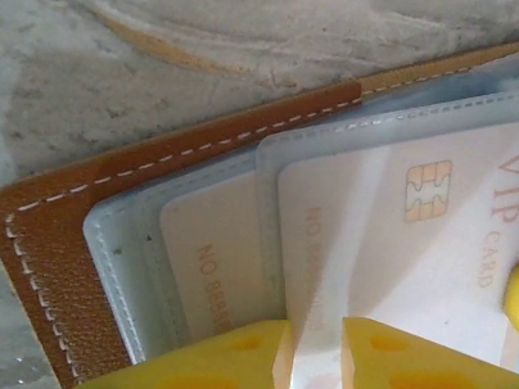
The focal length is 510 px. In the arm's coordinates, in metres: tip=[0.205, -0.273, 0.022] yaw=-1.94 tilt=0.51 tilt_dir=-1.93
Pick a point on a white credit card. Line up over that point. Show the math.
White credit card: pixel (406, 235)
Spot straight below the gripper: (312, 345)
Offset right in the image ≈ 0.018 m
Offset up in the image ≈ 0.020 m
Image right, in the arm's axes = (cos(yaw), sin(yaw)) = (cos(-1.94), sin(-1.94)) = (-0.361, -0.933)
Image up, in the arm's axes = (-sin(yaw), cos(yaw)) = (0.933, -0.361)
Move = offset right · image right + offset up · image up = 0.018 · (-0.361, -0.933) + 0.020 · (0.933, -0.361) = (0.012, -0.024) m
Goal = tip + move = (0.205, -0.273) + (0.012, -0.024) = (0.217, -0.297) m
Length of the move = √(0.012² + (-0.024)²) = 0.027 m
Lined up already (within 0.02 m)? 0.027 ≥ 0.02, so no
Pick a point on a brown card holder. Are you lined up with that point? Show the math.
Brown card holder: pixel (37, 213)
Spot straight below the gripper: (312, 345)
Offset right in the image ≈ -0.038 m
Offset up in the image ≈ 0.037 m
Image right, in the arm's axes = (cos(yaw), sin(yaw)) = (cos(-1.94), sin(-1.94)) = (-0.361, -0.933)
Image up, in the arm's axes = (-sin(yaw), cos(yaw)) = (0.933, -0.361)
Move = offset right · image right + offset up · image up = -0.038 · (-0.361, -0.933) + 0.037 · (0.933, -0.361) = (0.048, 0.022) m
Goal = tip + move = (0.205, -0.273) + (0.048, 0.022) = (0.253, -0.251) m
Length of the move = √(0.048² + 0.022²) = 0.053 m
Lined up (within 0.02 m)? 0.053 ≥ 0.02, so no
